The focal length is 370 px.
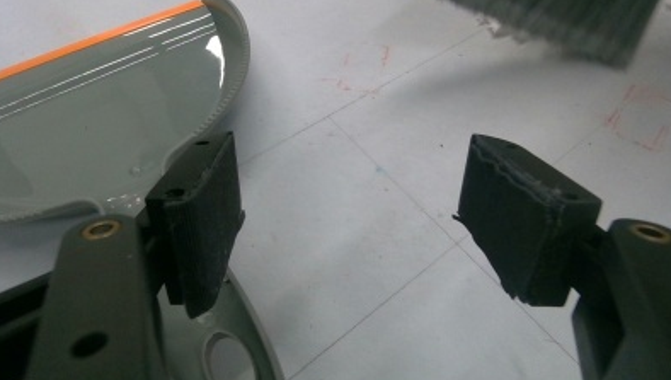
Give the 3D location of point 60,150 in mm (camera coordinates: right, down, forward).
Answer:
(-138, -20, 180)

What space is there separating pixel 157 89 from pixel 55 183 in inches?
2.79

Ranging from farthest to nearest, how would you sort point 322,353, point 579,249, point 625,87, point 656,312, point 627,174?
1. point 625,87
2. point 627,174
3. point 322,353
4. point 579,249
5. point 656,312

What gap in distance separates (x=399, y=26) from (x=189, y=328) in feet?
0.700

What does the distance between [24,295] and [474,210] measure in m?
0.103

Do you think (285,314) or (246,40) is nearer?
(285,314)

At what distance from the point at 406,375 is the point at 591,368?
75 mm

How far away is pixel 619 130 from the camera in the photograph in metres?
0.194

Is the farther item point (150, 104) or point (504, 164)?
point (150, 104)

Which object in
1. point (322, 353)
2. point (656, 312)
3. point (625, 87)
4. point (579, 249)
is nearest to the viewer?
point (656, 312)

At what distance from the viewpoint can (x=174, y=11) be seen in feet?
0.766

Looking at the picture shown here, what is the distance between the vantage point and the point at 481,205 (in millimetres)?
99

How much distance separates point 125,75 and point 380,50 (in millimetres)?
151

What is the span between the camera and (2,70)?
0.674 feet

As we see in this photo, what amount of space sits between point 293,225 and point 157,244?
0.288ft

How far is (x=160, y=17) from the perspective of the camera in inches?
9.08

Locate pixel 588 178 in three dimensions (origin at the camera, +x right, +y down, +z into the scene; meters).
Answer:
(0.121, -0.006, 0.178)

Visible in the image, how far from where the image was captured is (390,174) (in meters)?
0.178

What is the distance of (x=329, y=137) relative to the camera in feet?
0.622

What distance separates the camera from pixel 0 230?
0.155m

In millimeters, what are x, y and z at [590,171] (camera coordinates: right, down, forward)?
(123, -9, 180)

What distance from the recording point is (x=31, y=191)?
0.548 feet

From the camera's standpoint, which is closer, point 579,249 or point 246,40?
point 579,249
